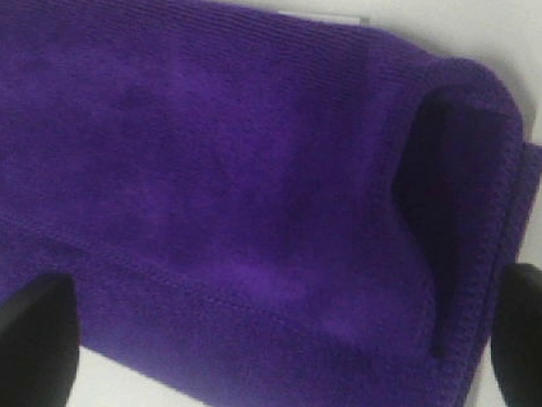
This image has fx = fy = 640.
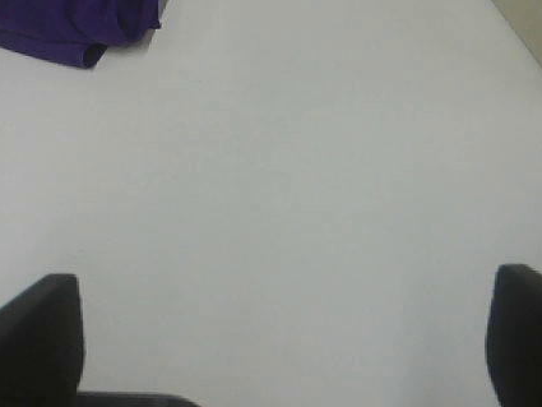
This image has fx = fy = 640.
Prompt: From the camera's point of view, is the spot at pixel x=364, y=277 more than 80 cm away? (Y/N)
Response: N

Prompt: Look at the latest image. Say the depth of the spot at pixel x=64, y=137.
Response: Around 50 cm

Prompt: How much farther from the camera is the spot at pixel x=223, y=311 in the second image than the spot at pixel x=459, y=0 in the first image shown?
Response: 26 cm

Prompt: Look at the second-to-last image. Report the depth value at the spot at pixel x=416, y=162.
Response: Around 17 cm

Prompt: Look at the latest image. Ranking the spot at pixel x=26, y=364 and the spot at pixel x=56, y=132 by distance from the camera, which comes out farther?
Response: The spot at pixel x=56, y=132

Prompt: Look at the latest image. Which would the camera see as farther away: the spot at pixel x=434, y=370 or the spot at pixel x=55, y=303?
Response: The spot at pixel x=434, y=370

